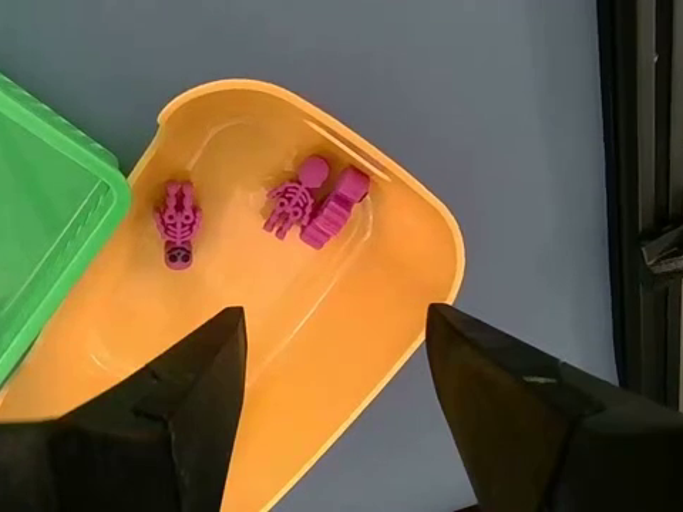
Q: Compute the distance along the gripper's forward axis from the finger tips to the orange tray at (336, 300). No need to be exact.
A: 83 millimeters
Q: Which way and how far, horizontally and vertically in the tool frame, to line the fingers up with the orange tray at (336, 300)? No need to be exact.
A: Right: 9 millimeters, then down: 32 millimeters
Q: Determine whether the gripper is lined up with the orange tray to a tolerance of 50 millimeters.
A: Yes
